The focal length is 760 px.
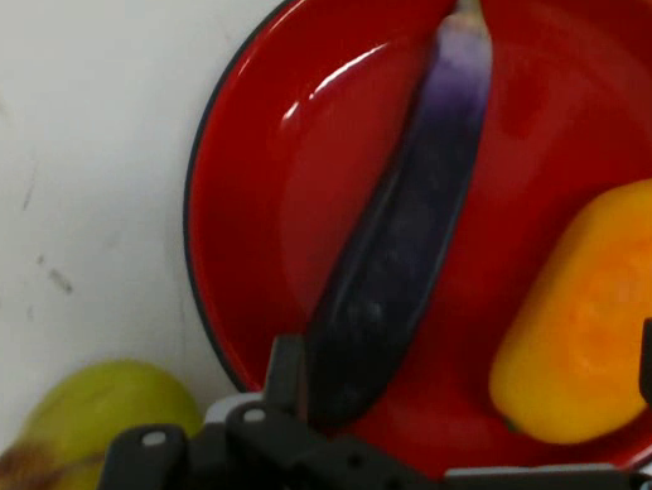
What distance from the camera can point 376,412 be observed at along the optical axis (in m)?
0.323

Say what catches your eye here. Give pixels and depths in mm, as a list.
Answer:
- plate [257, 211]: 344 mm
- pear [81, 445]: 276 mm
- mango [612, 306]: 277 mm

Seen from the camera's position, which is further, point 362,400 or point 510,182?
point 510,182

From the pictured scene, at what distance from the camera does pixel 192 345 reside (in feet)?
1.121

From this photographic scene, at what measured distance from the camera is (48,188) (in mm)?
364

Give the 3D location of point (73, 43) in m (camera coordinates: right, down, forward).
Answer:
(-0.122, -0.097, 0.378)

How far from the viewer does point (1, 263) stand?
0.360 m

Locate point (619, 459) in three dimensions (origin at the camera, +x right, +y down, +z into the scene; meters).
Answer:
(0.113, 0.082, 0.291)

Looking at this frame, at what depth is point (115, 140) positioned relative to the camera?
366 mm

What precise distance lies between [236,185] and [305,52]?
0.219 ft

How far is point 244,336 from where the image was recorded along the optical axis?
32.6 centimetres

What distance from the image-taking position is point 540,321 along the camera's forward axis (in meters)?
0.284

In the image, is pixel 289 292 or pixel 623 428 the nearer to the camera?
pixel 623 428

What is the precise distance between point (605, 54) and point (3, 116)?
281 millimetres

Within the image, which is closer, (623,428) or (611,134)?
(623,428)

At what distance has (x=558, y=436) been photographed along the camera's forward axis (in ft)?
0.944

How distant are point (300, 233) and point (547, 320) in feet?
0.382

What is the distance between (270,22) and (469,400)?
0.593ft
